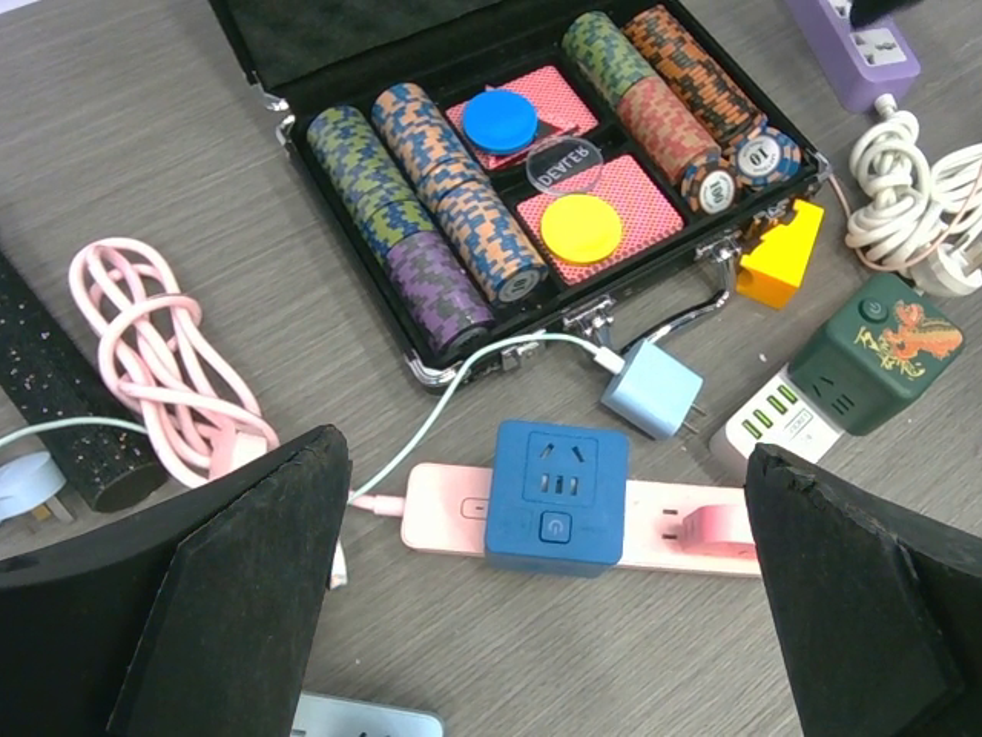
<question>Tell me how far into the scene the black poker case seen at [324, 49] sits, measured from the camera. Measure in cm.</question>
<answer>Roughly 41.9 cm</answer>
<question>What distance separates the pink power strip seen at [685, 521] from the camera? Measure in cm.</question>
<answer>Roughly 32.1 cm</answer>
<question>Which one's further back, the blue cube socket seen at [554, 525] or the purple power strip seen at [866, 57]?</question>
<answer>The purple power strip</answer>
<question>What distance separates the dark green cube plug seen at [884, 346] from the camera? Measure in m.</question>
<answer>Roughly 0.320 m</answer>
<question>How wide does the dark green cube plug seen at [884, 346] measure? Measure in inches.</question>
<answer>Roughly 3.0 in</answer>
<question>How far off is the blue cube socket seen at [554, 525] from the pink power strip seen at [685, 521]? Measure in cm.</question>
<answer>Roughly 7.6 cm</answer>
